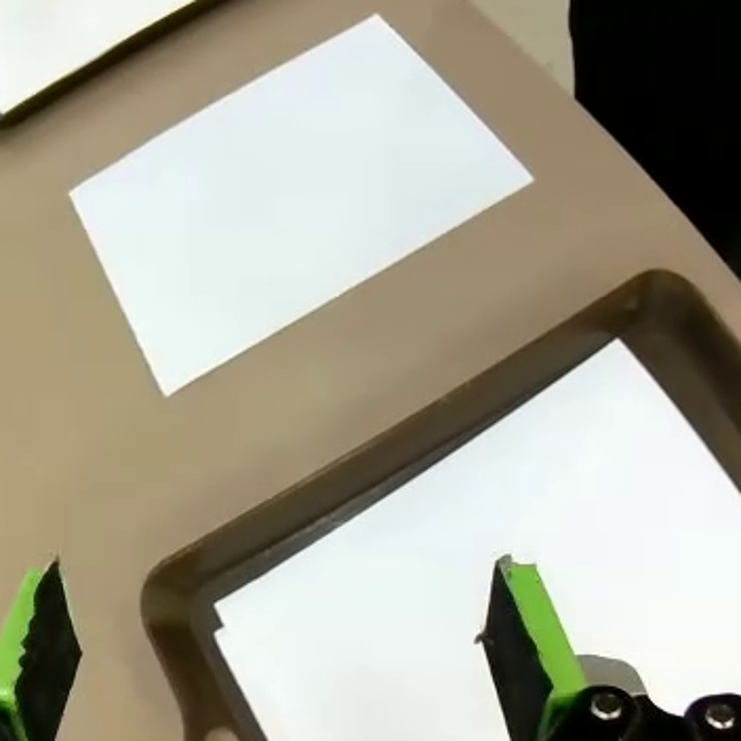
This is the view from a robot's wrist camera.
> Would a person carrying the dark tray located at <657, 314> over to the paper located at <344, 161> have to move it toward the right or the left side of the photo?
left
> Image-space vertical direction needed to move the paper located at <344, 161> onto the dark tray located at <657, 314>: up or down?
down
